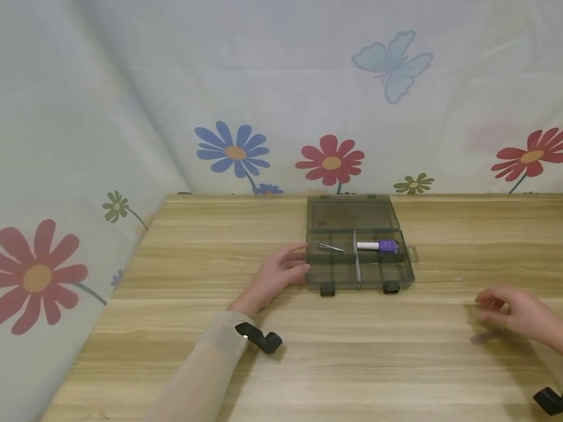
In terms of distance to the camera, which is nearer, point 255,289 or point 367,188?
point 255,289

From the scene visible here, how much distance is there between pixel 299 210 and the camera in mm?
699

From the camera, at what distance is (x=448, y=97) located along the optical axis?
0.472 m

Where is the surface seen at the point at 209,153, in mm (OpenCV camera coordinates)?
(-153, -137, 648)

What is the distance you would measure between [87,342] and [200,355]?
249 mm

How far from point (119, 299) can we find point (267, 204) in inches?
14.29

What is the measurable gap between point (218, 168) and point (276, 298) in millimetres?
349

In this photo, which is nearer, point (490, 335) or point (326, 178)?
point (490, 335)

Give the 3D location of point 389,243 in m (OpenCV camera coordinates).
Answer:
(0.222, 0.075, 0.567)

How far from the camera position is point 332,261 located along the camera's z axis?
0.573m

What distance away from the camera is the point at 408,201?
0.669 metres

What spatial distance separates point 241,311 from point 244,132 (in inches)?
14.45

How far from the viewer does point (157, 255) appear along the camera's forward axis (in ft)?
2.093

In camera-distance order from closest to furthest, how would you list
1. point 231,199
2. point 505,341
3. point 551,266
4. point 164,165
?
1. point 505,341
2. point 551,266
3. point 164,165
4. point 231,199

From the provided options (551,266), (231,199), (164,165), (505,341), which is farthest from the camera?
(231,199)

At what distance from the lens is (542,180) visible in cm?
60.6

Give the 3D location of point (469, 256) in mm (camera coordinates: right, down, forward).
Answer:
(385, 104, 545)

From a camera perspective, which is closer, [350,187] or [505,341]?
[505,341]

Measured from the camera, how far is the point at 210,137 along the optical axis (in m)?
0.613

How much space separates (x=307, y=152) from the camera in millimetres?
610

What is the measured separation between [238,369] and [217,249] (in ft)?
0.850

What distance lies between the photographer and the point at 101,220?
59.5 centimetres

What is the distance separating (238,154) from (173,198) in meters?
0.259
